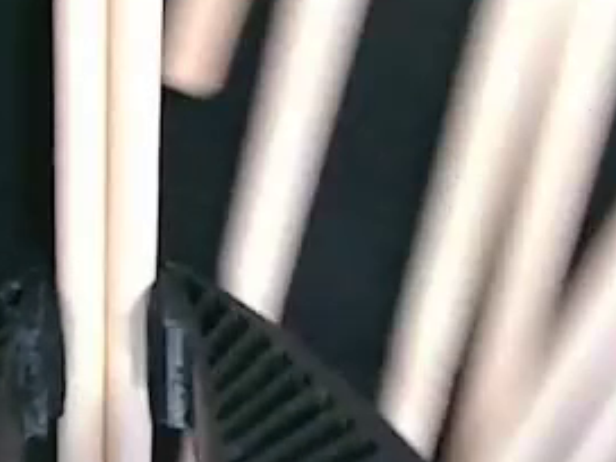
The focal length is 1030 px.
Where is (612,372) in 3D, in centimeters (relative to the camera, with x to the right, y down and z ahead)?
(3.9, 1.8, 14.3)

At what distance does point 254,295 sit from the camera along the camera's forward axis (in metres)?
0.130

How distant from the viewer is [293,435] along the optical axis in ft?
0.337

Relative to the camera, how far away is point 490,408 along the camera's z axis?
14.2 cm

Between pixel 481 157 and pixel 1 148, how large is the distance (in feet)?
0.190

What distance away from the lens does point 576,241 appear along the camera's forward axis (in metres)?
0.135

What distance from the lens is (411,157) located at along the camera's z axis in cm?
12.7

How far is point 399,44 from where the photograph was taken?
121 millimetres

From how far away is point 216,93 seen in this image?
0.119 metres

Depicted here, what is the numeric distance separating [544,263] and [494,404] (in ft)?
0.068

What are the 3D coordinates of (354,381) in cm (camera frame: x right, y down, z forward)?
(0.6, 2.0, 13.7)

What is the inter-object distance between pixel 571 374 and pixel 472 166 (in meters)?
0.033

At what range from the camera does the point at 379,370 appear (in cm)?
13.7

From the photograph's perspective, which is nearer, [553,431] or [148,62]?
[148,62]

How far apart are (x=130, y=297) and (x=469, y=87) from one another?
48 mm

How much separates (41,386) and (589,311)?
0.071m

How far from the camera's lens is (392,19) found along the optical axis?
12.0cm

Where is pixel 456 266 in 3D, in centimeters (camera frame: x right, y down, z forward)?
(1.8, 0.4, 13.3)
